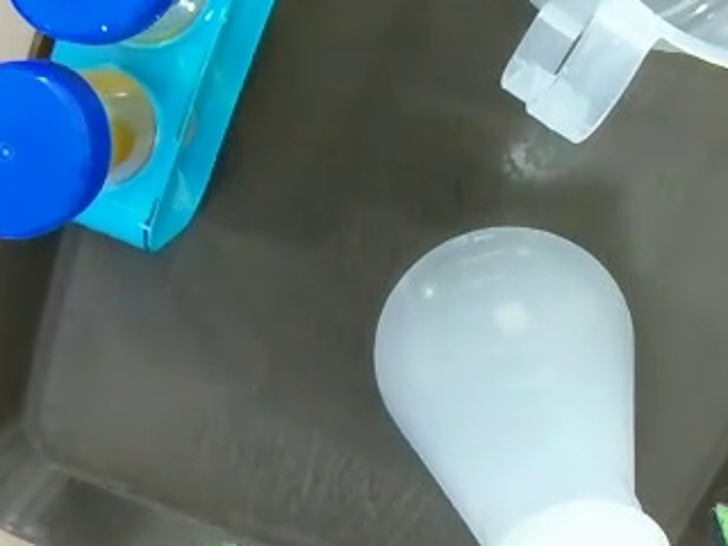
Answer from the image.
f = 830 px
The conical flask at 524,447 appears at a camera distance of seventeen centimetres.
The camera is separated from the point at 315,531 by thirty centimetres.
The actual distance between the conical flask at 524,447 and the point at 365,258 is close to eleven centimetres.
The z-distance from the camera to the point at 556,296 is twenty-two centimetres.
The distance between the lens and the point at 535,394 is eighteen centimetres.
